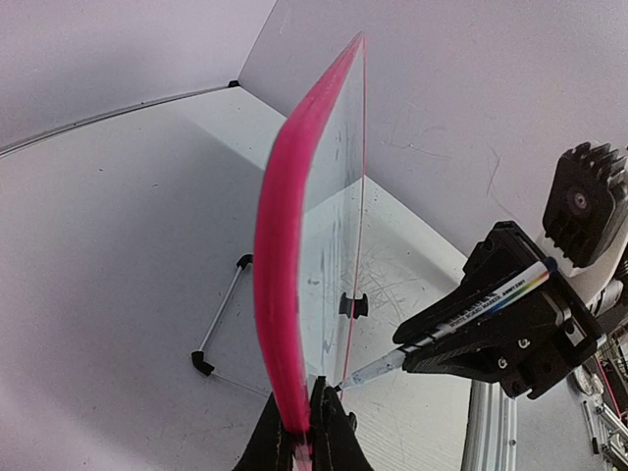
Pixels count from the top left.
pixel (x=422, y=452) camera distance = 31.7 cm.
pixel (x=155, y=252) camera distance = 34.1 cm.
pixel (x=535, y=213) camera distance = 63.0 cm.
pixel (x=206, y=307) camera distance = 32.9 cm.
